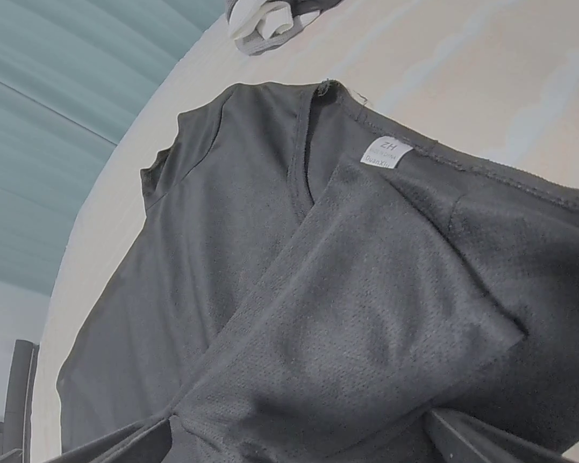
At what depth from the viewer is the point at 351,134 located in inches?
6.39

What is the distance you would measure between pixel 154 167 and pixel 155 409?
1.017ft

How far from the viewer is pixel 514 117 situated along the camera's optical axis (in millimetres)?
103

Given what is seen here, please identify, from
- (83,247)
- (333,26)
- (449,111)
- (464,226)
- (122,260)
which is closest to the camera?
(464,226)

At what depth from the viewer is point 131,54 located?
125.1 cm

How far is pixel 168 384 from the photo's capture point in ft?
0.561

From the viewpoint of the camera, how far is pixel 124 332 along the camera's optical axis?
25.4 cm

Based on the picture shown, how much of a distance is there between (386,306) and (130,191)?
53.6 centimetres

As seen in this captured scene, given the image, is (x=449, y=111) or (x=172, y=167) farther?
(x=172, y=167)

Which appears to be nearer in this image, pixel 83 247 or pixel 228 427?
pixel 228 427

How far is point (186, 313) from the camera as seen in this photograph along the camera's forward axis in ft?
0.622

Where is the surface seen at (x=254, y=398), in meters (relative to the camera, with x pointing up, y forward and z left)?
(-0.070, 0.104, 0.015)

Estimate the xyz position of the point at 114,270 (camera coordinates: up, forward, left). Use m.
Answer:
(-0.051, 0.369, 0.260)

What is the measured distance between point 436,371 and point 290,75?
27.2cm

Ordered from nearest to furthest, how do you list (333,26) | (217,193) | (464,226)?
(464,226), (217,193), (333,26)

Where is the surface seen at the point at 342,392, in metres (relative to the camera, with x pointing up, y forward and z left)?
(-0.056, 0.086, -0.019)

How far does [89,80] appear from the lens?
1.244 m

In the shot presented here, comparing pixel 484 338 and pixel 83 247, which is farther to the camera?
pixel 83 247

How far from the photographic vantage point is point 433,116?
0.132 meters

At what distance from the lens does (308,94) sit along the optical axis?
0.189 metres

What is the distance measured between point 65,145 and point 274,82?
179.9cm

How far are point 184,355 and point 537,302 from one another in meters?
0.194

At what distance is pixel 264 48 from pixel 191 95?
23.5 cm
